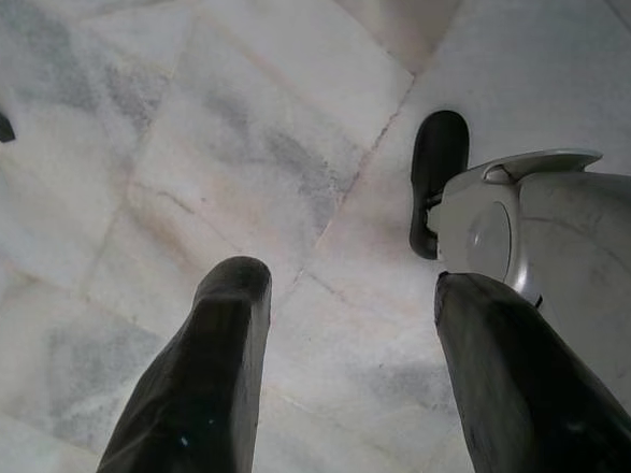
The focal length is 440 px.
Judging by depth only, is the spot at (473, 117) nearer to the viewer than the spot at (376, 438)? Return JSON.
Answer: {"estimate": true}
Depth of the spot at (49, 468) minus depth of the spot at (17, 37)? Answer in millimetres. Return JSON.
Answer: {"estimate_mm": 140}
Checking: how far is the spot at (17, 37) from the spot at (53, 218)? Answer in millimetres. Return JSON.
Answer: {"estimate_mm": 256}
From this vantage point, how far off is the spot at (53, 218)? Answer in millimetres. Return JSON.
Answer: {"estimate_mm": 657}
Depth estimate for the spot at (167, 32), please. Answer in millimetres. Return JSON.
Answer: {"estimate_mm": 590}
